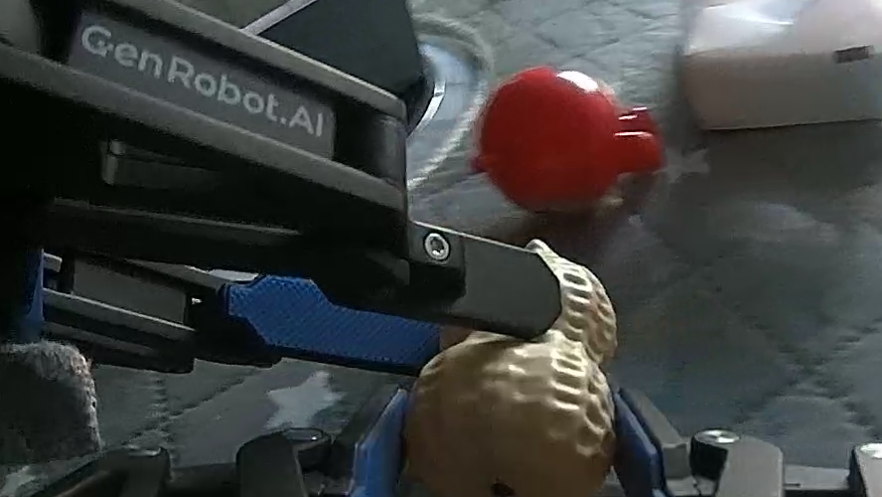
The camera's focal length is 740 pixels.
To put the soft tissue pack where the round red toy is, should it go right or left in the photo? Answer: Left
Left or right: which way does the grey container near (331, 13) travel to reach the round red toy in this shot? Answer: Right
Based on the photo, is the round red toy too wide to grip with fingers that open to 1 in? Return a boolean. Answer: True
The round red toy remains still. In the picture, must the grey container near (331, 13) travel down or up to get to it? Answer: Down
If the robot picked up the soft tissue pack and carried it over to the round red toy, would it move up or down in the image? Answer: Down
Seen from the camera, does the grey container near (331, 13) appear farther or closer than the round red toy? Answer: Farther
